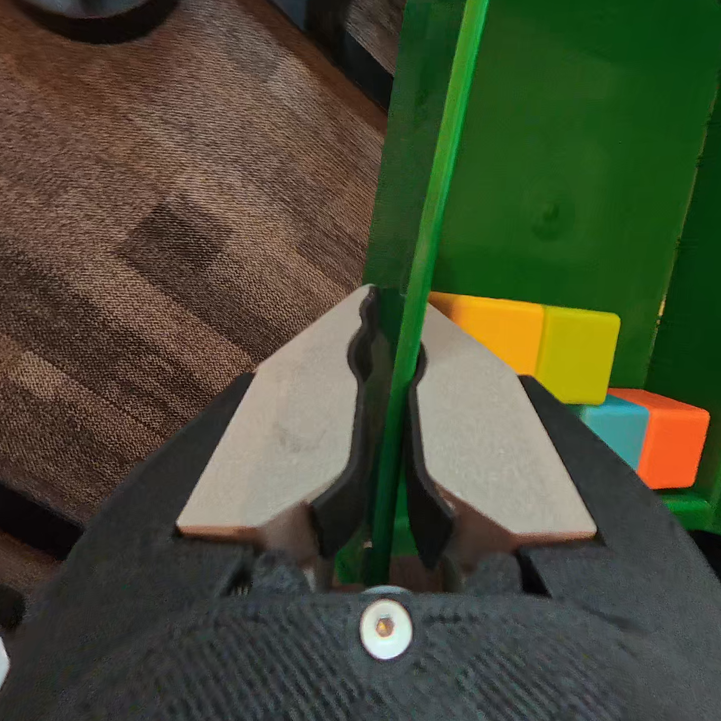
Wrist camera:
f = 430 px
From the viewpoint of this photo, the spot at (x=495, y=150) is 0.182 m away.
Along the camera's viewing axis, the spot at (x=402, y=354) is 0.100 m out.
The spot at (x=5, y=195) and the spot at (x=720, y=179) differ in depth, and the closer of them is the spot at (x=720, y=179).
